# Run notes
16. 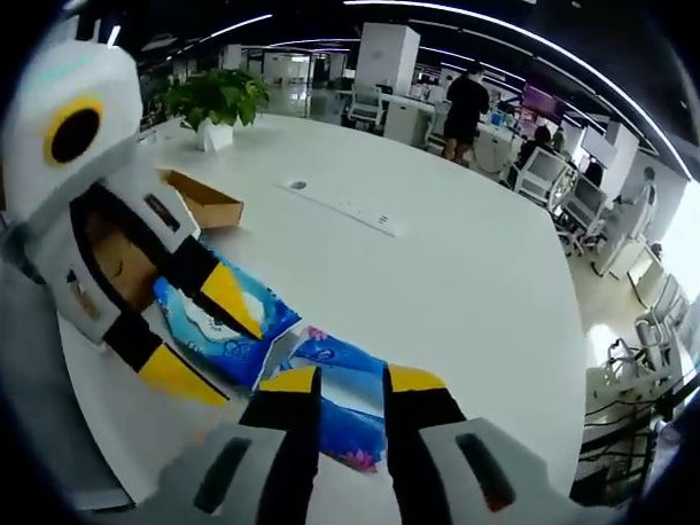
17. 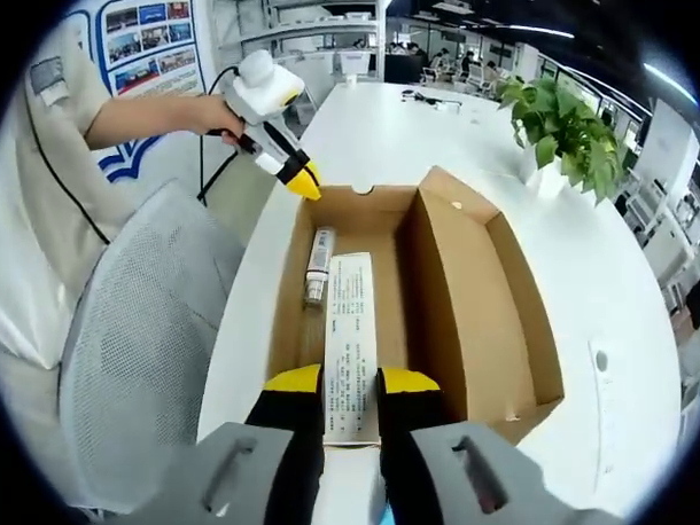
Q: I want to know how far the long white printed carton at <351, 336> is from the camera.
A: 13 cm
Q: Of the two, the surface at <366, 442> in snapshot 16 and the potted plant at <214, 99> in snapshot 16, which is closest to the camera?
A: The surface at <366, 442> in snapshot 16
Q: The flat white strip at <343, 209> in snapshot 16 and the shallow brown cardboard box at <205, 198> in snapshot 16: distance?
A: 28 cm
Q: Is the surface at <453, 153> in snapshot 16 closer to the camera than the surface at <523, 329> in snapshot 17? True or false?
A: False
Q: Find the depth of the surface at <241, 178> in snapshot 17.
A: 197 cm
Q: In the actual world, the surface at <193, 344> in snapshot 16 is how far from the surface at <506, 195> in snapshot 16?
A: 92 cm
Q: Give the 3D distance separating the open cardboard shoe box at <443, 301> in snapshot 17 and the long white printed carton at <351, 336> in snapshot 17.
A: 13 cm
